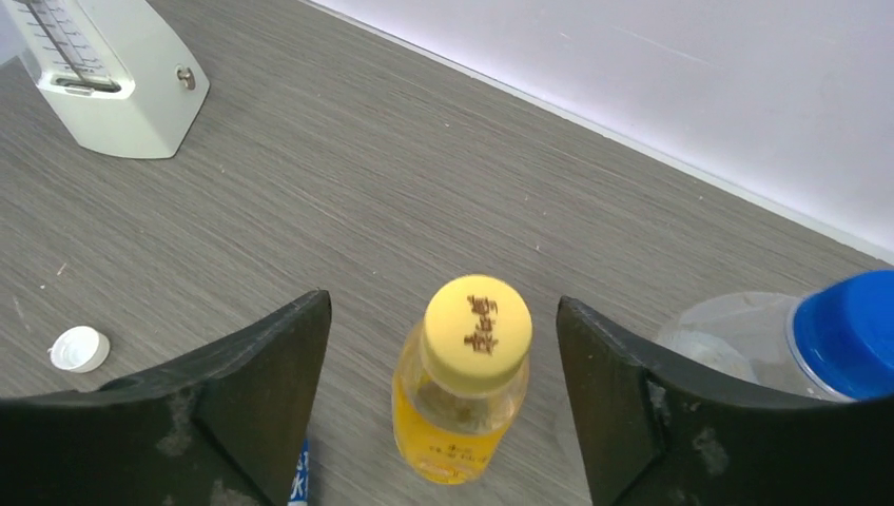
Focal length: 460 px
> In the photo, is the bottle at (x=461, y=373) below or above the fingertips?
In the photo, the bottle at (x=461, y=373) is below the fingertips.
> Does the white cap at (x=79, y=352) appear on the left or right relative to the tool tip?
Easy: left.
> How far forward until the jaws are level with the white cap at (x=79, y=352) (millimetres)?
65 mm or so.
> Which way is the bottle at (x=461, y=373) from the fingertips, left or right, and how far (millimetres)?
For the bottle at (x=461, y=373): 6 mm right.
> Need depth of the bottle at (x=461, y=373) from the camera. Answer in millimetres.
It's roughly 119 mm from the lens.
